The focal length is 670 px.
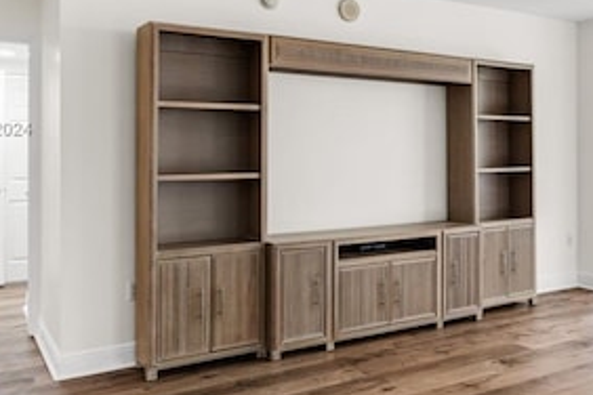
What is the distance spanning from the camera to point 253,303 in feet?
14.3

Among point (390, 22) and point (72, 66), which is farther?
point (390, 22)

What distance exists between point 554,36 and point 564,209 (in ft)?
5.30

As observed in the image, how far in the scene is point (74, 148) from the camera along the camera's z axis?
4.18 metres

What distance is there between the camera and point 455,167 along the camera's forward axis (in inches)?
210

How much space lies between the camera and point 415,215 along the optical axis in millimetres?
5337

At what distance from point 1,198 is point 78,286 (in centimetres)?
356

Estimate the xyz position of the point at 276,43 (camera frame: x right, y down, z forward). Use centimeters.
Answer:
(-11, -98, 431)

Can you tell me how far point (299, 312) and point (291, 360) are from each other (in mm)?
290

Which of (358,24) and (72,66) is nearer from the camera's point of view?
(72,66)

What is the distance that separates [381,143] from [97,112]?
2.02 metres

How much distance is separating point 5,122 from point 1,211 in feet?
2.84

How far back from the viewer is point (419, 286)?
15.8 feet

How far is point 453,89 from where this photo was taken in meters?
5.33

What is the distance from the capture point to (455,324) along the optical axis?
16.4 ft

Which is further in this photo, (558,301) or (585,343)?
(558,301)

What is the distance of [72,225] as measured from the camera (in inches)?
165

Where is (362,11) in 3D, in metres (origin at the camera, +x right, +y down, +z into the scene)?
(0.49, -1.39, 4.94)

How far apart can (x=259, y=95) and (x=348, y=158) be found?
1.02 m

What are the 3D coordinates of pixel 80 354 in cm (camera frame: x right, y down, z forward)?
(-117, 87, 427)

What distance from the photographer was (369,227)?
5.06 metres
